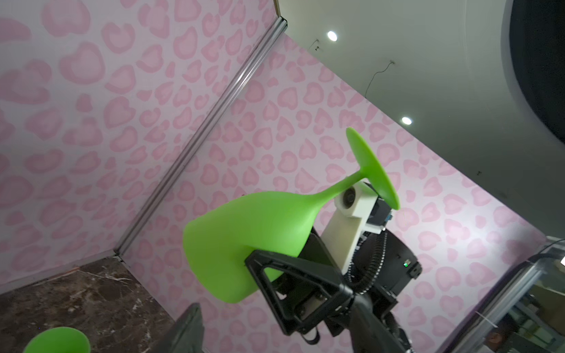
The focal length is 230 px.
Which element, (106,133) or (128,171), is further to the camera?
(128,171)

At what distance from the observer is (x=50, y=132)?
16.03 inches

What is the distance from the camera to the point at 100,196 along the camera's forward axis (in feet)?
1.976

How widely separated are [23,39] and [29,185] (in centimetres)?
26.3

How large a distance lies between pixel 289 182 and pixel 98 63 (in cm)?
56.2

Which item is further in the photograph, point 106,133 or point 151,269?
point 151,269

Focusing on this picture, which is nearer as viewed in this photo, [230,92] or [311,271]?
[311,271]

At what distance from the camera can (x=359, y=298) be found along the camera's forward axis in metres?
0.268

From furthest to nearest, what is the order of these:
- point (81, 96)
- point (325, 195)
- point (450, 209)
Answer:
point (450, 209) → point (81, 96) → point (325, 195)

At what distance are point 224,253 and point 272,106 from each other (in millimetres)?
683

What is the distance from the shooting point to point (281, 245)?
0.182 m

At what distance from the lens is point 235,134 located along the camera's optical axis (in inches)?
31.87

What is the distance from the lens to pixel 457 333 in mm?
694

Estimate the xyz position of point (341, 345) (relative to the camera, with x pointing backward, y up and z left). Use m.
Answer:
(-0.746, -0.524, -0.193)

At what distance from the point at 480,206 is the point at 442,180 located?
0.127m

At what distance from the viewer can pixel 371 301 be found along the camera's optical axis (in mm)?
281

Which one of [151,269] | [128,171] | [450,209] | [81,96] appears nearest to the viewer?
[81,96]

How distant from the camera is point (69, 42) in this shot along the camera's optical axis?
1.178 ft

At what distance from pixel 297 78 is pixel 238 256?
28.48 inches

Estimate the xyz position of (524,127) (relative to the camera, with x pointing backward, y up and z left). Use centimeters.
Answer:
(-190.1, 36.0, -192.4)

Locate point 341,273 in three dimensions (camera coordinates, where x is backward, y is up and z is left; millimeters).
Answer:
(-208, -83, -53)

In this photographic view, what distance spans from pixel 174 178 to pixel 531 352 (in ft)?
3.650

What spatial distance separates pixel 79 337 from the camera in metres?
0.368
